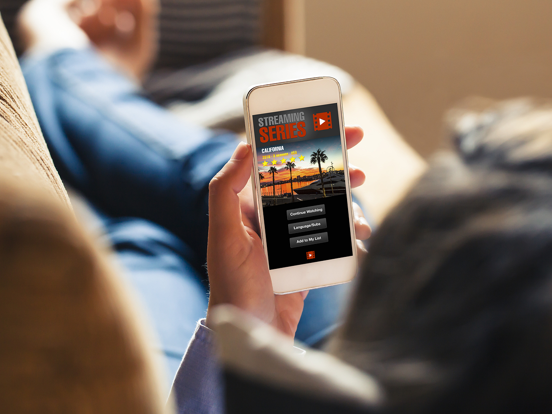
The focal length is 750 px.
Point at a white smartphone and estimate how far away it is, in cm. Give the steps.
Location: (302, 182)
Edge pixels: (289, 82), (313, 286)
Size in pixels = sqrt((313 - 289)^2 + (286 - 82)^2) = 205 px
Physical size ≈ 12.2 cm
Distance = focal length * physical size / size in pixels = 750 * 12.2 / 205 = 44.6 cm
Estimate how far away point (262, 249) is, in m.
0.45
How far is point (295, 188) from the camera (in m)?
0.44
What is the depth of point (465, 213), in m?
0.26
